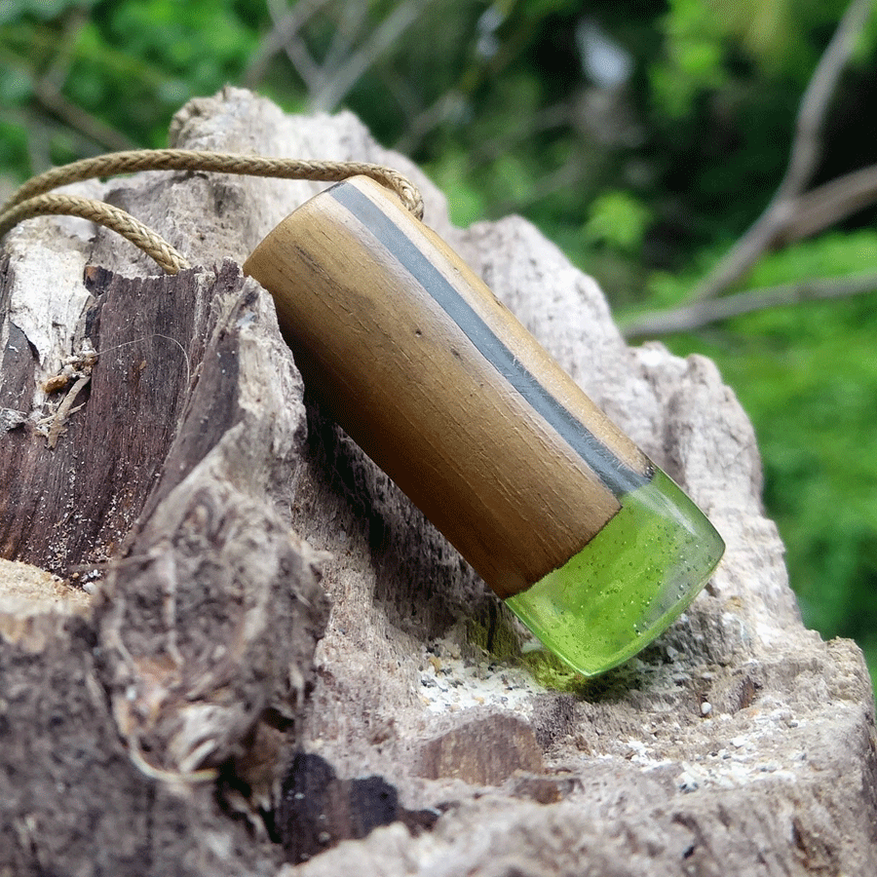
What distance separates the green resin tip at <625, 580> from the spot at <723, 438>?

approx 3.1 cm

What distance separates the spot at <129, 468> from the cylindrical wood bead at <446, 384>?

approx 2.5 cm

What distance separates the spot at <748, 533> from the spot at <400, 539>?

approx 3.2 cm

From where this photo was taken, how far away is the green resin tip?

10.2 cm from the camera.

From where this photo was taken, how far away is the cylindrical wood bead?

Its depth is about 10.2 cm.

